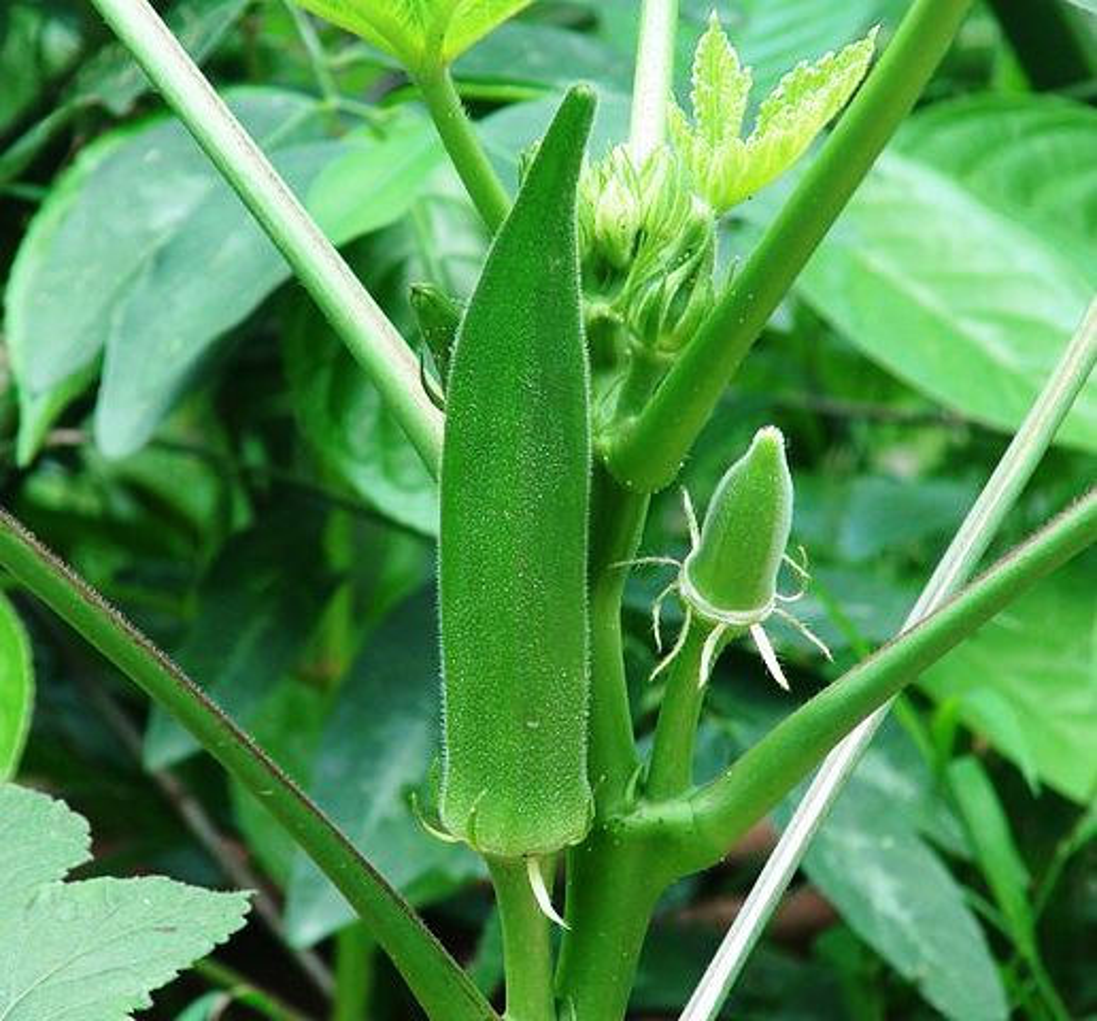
In three-dimensional space, how far apart are the side branch at (x=870, y=690) and the spot at (x=470, y=524) in meters?
=> My estimate is 0.072 m.
Does the thick green stem at (x=606, y=637) lie farther from the camera than the spot at (x=364, y=192)? Return a boolean.
=> False
What distance is there between the thick green stem at (x=606, y=637) and the ridged okra pod at (x=517, y=524) in meters?
=> approx 0.041 m
distance from camera to the ridged okra pod at (x=517, y=524) in meters?
=> Approximately 0.479 m.
How far back from the lens is the side branch at (x=870, y=690) in meters?
=> Maybe 0.478 m.
Please report the distance between the lens and the spot at (x=706, y=643). [meters]
=> That's 0.500 m.
